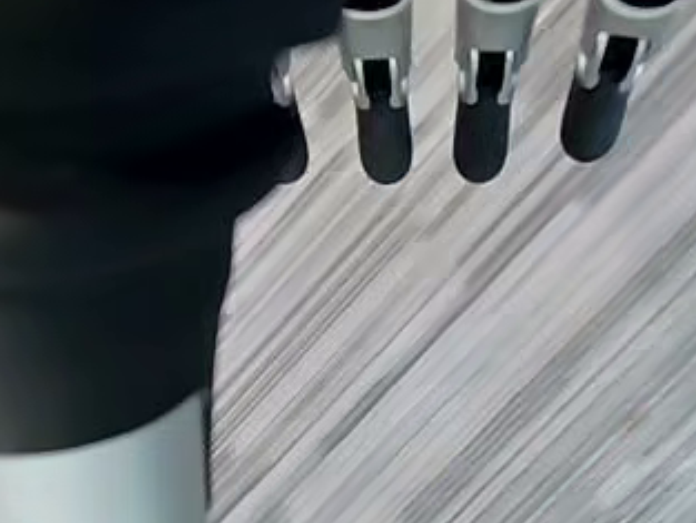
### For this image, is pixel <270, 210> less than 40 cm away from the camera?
No

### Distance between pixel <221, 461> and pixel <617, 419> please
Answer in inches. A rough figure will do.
About 15 in.

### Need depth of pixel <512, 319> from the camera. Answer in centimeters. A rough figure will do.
63 cm from the camera.

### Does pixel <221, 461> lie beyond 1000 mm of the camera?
No

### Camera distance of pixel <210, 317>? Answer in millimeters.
I'd estimate 76 mm.

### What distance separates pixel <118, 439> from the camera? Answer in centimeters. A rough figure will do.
7 cm or so.

